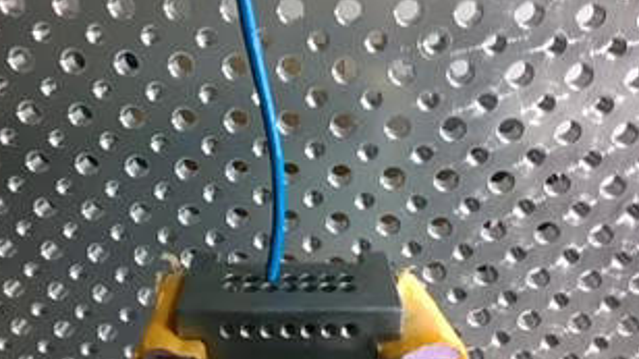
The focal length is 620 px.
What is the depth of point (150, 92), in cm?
23.5
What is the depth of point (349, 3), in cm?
21.5
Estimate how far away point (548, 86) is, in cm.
22.0
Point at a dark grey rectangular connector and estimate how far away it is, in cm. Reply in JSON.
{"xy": [316, 316], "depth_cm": 11.4}
